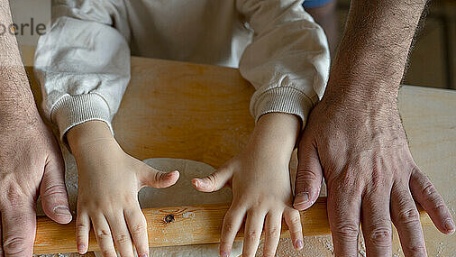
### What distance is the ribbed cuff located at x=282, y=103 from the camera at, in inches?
Approximately 24.7 inches.

